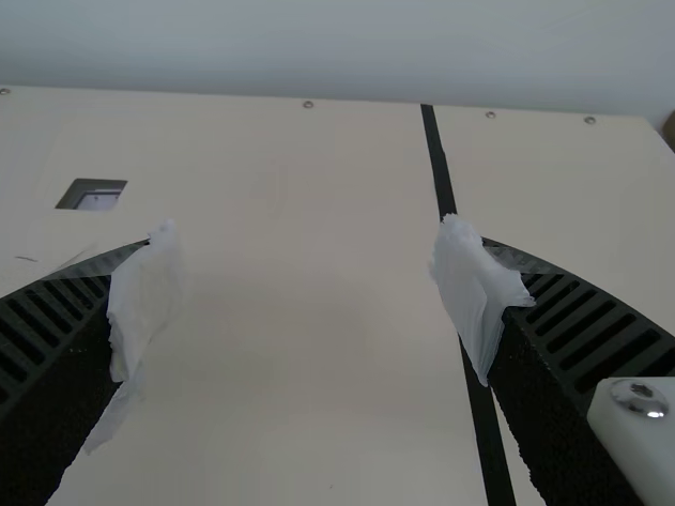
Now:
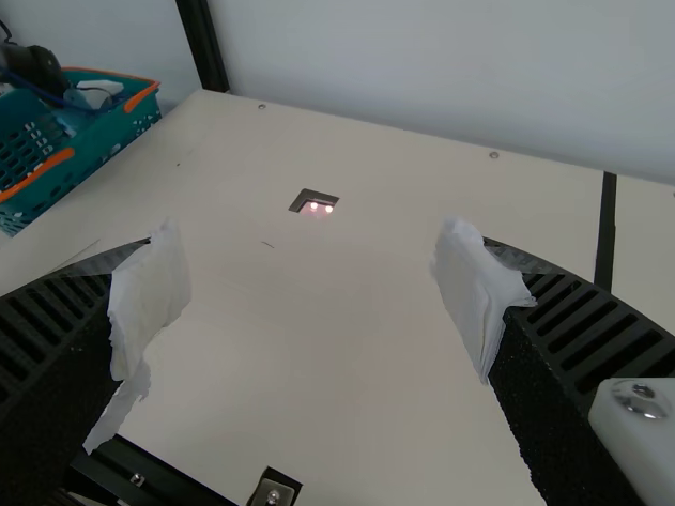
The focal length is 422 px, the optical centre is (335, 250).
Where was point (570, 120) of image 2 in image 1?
[377, 58]
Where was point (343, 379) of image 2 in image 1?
[163, 411]
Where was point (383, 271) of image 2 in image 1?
[198, 256]
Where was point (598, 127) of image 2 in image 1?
[405, 62]
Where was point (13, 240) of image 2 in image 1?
out of view
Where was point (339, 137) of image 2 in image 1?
[120, 113]
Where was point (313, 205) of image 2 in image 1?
[95, 198]
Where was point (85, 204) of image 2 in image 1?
out of view
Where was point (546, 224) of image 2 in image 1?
[377, 165]
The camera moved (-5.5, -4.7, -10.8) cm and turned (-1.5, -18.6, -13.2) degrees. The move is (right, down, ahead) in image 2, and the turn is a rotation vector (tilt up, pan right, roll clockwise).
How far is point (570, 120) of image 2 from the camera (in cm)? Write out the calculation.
Same point in image 1: (377, 58)
Lens distortion: small
Without the rotation = (377, 58) rotated by (1.5, 18.6, 13.2) degrees = (578, 56)
Disparity in y = 56 - 120 = -64 px
Pixels from centre = 56 - 250 = -194 px
Depth = (focal length × move down - pixels from centre × move ahead) / disparity = (422 × (-4.7) - (-194) × (-10.8)) / (-64) = (-1983.4 - 2095.2) / (-64) = -4078.6 / (-64) = 63.7 cm
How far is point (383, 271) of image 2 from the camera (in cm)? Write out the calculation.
Same point in image 1: (198, 256)
Lens distortion: small
Without the rotation = (198, 256) rotated by (1.5, 18.6, 13.2) degrees = (342, 230)
Disparity in x = 342 - 383 = -41 px
Pixels from centre = 342 - 335 = 7 px
Depth = (focal length × move right - pixels from centre × move ahead) / disparity = (422 × (-5.5) - 7 × (-10.8)) / (-41) = (-2321 - (-75.6)) / (-41) = -2245.4 / (-41) = 54.8 cm
